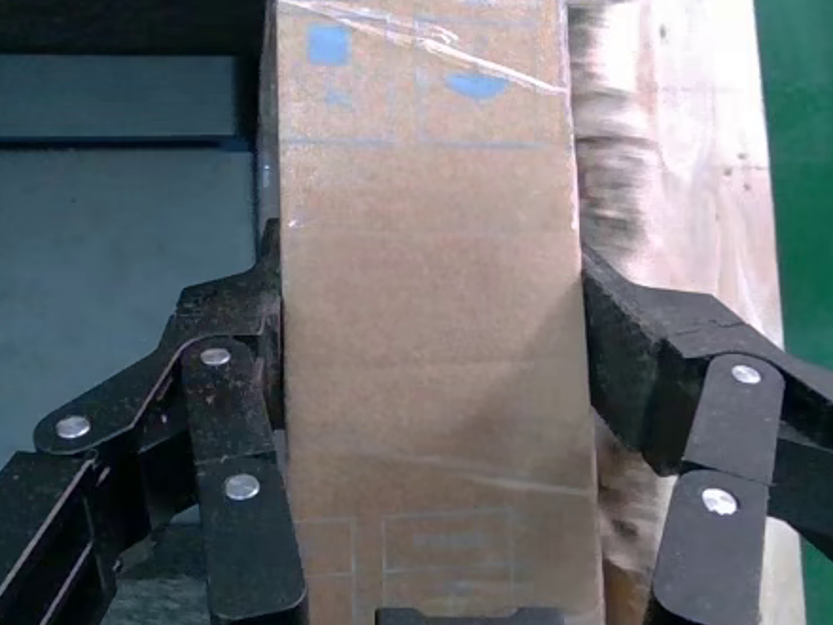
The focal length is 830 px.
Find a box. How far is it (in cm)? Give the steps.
Pixel: (442, 461)
Endpoints: (282, 228), (575, 212)
Apparent size = √((575 − 282)² + (228 − 212)²) = 293 px
Actual size ≈ 5.0 cm
Depth = focal length × actual size ÷ apparent size = 830 × 5.0 ÷ 293 = 14.2 cm
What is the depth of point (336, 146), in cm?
13.9
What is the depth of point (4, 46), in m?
0.369
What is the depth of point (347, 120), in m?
0.140
